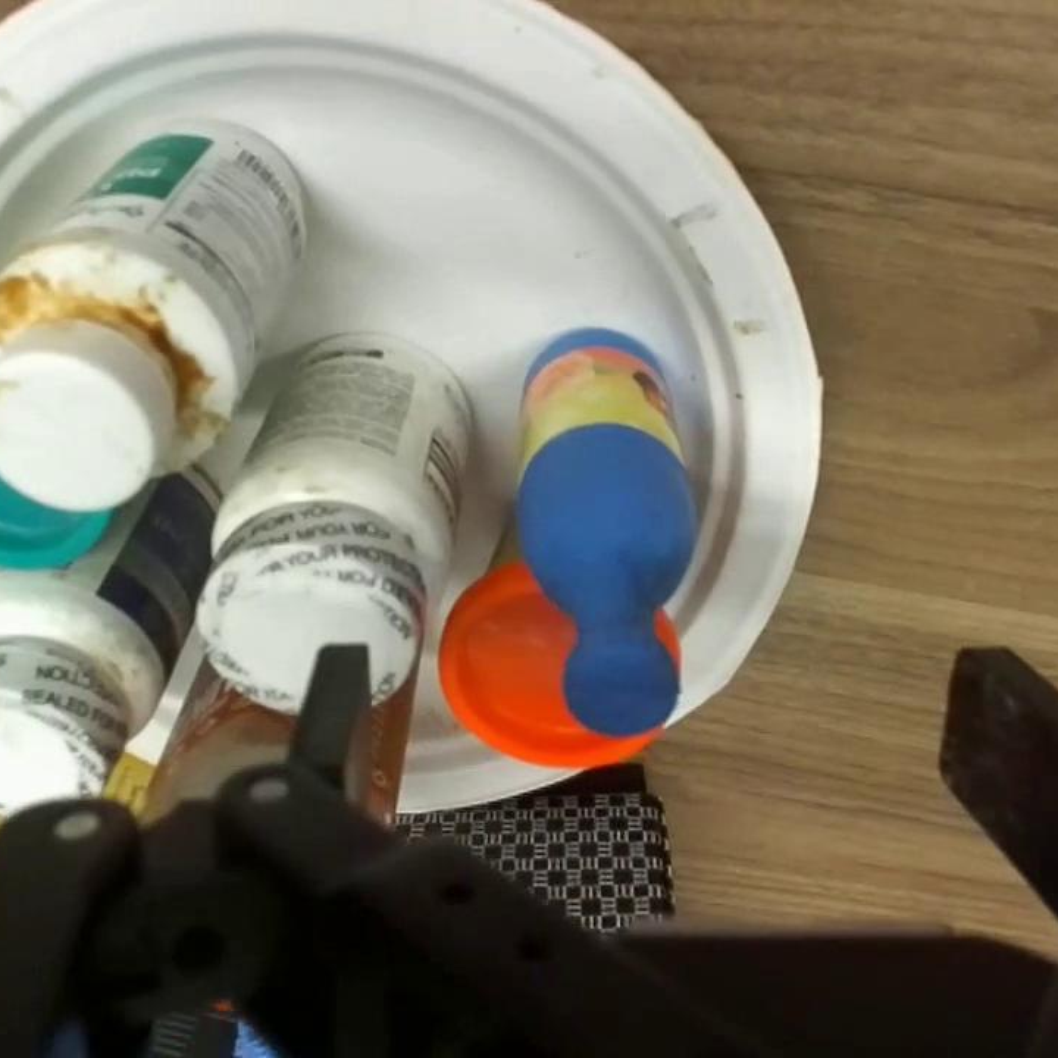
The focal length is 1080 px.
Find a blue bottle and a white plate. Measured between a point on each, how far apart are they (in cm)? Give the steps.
Blue bottle: pixel (607, 501), depth ~ 18.9 cm
White plate: pixel (535, 210), depth ~ 22.7 cm
Difference in the image plane ~ 6.3 cm
Depth difference = 22.7 - 18.9 = 3.8 cm
Distance = sqrt(difference in the image plane**2 + depth difference**2) = sqrt(6.3**2 + 3.8**2) = 7.4 cm
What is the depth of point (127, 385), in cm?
15.4
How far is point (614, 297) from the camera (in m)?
0.24
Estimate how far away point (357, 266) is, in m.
0.24
